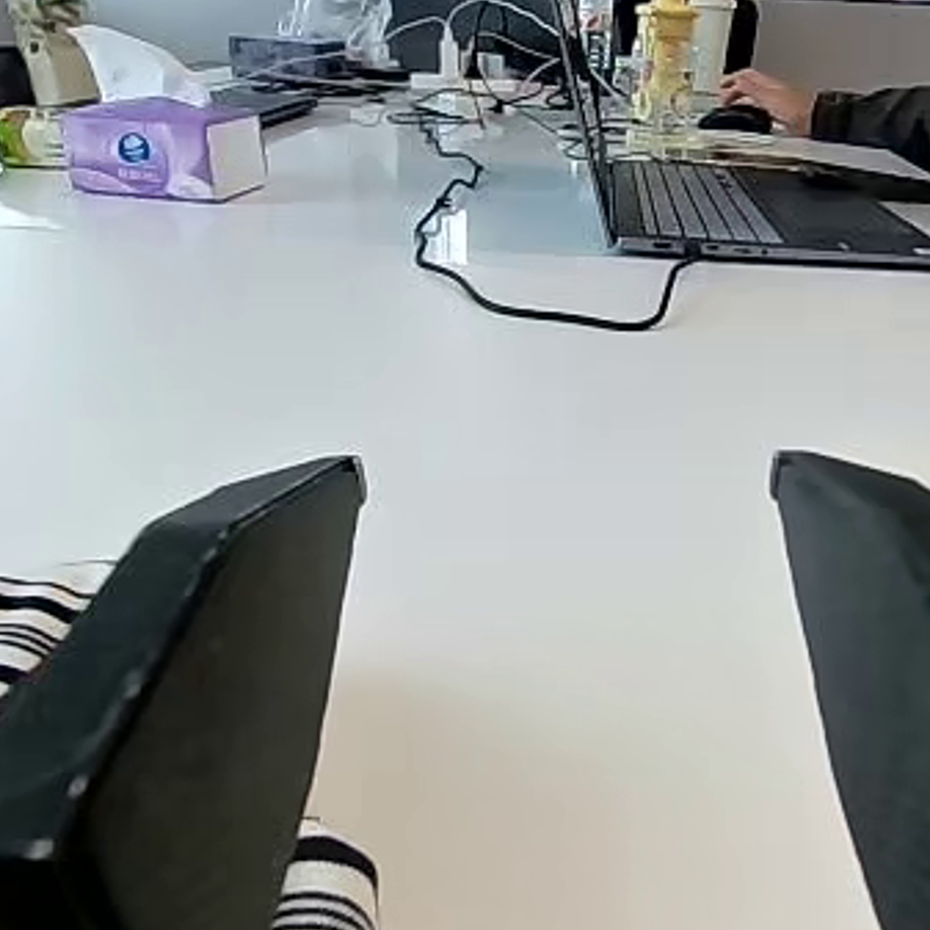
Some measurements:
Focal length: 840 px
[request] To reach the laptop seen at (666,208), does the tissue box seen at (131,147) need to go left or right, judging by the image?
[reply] right
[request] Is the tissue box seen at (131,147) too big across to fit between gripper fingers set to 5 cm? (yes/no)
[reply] yes
